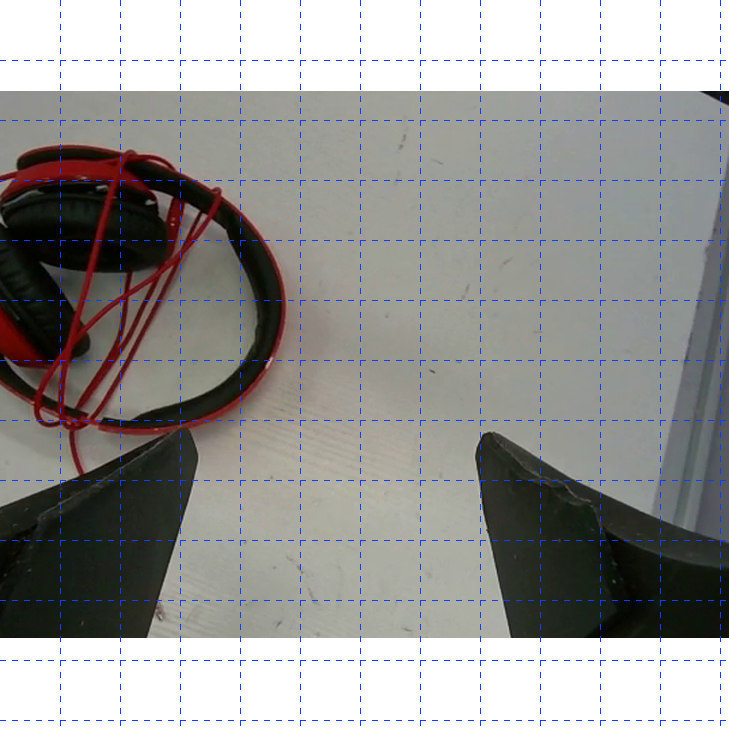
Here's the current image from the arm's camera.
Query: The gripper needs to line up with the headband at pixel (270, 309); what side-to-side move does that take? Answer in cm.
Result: left by 5.0
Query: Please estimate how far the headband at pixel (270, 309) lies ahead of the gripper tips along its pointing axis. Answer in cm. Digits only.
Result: 17.0
